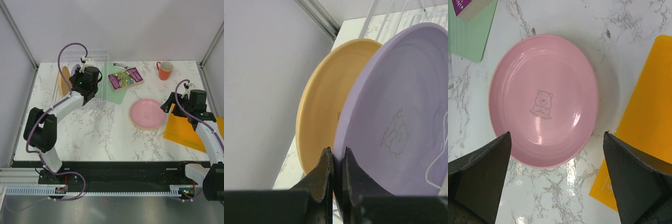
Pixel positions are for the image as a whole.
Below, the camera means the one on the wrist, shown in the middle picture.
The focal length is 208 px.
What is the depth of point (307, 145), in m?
0.207
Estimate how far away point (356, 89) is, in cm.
12.1
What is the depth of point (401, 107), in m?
0.178
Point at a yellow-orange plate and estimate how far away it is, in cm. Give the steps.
Location: (320, 100)
Opposite edges: (298, 159), (356, 38)
Apparent size = sqrt((356 - 298)^2 + (159 - 38)^2) = 134 px
True size: about 14.0 cm
Distance from the camera = focal length * true size / apparent size = 208 * 14.0 / 134 = 21.7 cm
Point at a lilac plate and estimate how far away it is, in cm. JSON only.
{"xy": [407, 105], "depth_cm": 18.4}
